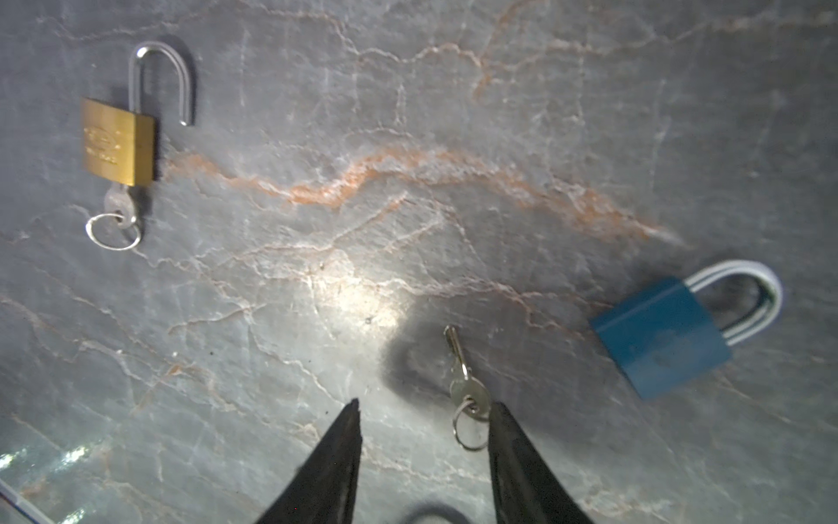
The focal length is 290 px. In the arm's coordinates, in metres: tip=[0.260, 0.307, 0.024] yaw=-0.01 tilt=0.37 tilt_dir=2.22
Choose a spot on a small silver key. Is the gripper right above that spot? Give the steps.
Small silver key: at (467, 388)
Where the gripper would land: (428, 393)
Error right in the image ≈ 0.014 m
Error up in the image ≈ 0.004 m
Image right, in the arm's axes = (cos(yaw), sin(yaw)) = (cos(-0.01), sin(-0.01)) = (1.000, -0.010)
Image up, in the arm's axes = (-sin(yaw), cos(yaw)) = (0.010, 1.000)
Move = error right × image right + error up × image up = 0.014 × (1.000, -0.010) + 0.004 × (0.010, 1.000) = (0.014, 0.004) m
Target = tip + move = (0.260, 0.307) + (0.014, 0.004) = (0.274, 0.311) m
Length of the move = √(0.014² + 0.004²) = 0.015 m
Lined up (within 0.02 m)? 0.015 < 0.02, so yes
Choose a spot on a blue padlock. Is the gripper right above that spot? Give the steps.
Blue padlock: at (664, 343)
Where the gripper would land: (428, 393)
Error right in the image ≈ 0.066 m
Error up in the image ≈ 0.031 m
Image right, in the arm's axes = (cos(yaw), sin(yaw)) = (cos(-0.01), sin(-0.01)) = (1.000, -0.010)
Image up, in the arm's axes = (-sin(yaw), cos(yaw)) = (0.010, 1.000)
Move = error right × image right + error up × image up = 0.066 × (1.000, -0.010) + 0.031 × (0.010, 1.000) = (0.066, 0.030) m
Target = tip + move = (0.260, 0.307) + (0.066, 0.030) = (0.326, 0.337) m
Length of the move = √(0.066² + 0.030²) = 0.072 m
Lined up (within 0.02 m)? 0.072 ≥ 0.02, so no
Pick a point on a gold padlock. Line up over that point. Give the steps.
Gold padlock: at (118, 129)
Where the gripper would land: (428, 393)
Error right in the image ≈ -0.110 m
Error up in the image ≈ 0.088 m
Image right, in the arm's axes = (cos(yaw), sin(yaw)) = (cos(-0.01), sin(-0.01)) = (1.000, -0.010)
Image up, in the arm's axes = (-sin(yaw), cos(yaw)) = (0.010, 1.000)
Move = error right × image right + error up × image up = -0.110 × (1.000, -0.010) + 0.088 × (0.010, 1.000) = (-0.109, 0.089) m
Target = tip + move = (0.260, 0.307) + (-0.109, 0.089) = (0.151, 0.396) m
Length of the move = √((-0.109)² + 0.089²) = 0.141 m
Already lined up (within 0.02 m)? 0.141 ≥ 0.02, so no
